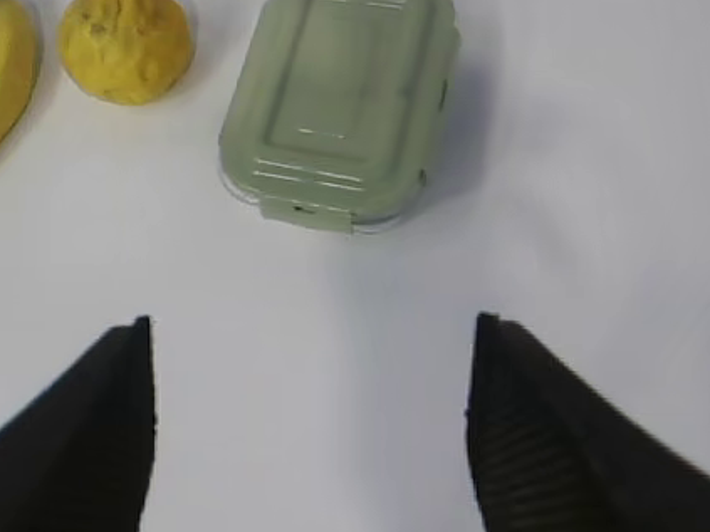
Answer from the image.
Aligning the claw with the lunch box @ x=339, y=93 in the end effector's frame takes 0.8 inches right and 1.7 inches down.
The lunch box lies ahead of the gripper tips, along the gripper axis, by 11.5 inches.
